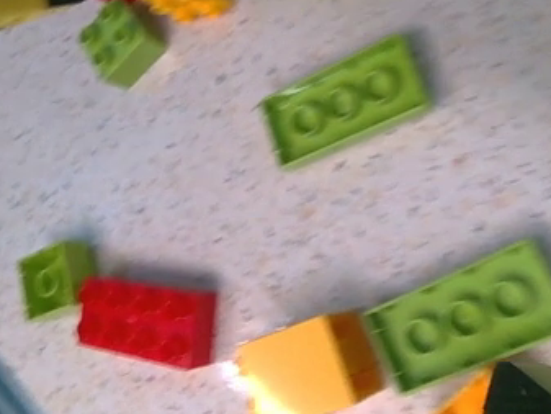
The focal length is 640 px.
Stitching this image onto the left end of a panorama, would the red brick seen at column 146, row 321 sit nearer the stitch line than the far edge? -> No.
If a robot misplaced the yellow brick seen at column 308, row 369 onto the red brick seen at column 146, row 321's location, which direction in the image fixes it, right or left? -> Right.
